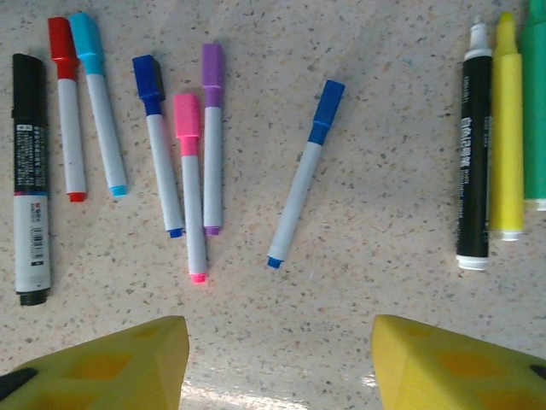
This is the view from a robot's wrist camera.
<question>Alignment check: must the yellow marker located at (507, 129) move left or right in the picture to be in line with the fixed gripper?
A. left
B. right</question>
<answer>A</answer>
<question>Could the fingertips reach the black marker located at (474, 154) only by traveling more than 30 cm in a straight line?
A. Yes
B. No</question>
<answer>B</answer>
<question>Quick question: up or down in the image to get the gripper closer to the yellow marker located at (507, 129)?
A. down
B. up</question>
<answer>B</answer>
